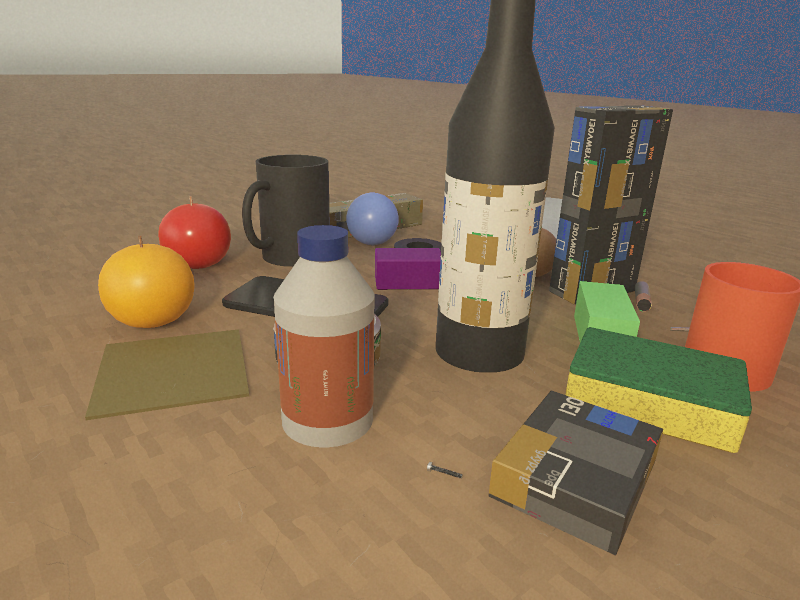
Input: Estimate how far the sponge at column 664, row 386 lies from the block at column 605, row 309 in the physical scene. Measure in cm. Digits only.
Output: 11.8
Input: Any idea how far the surface at column 429, row 250 is from the mug at column 745, row 316, in cm? Digits only.
Output: 30.8
Input: Need depth of the sponge at column 664, row 386 from the camera. Measure in cm. Digits only.
Output: 37.8
Input: What is the distance between the camera and the surface at column 429, row 250, in cm? Digits only.
Output: 62.4
Input: Figure out the depth difference between the surface at column 762, row 180 and the closer surface at column 544, row 495
Measure in cm. Digits only.
Output: 91.0
Input: When you look at this picture and think about how far things are from the camera, which would you say is nearer, the block at column 605, row 309 or the mug at column 745, row 316?
Output: mug
Input: Say the depth of the surface at column 378, row 183. Measure in cm. Digits only.
Output: 108.3
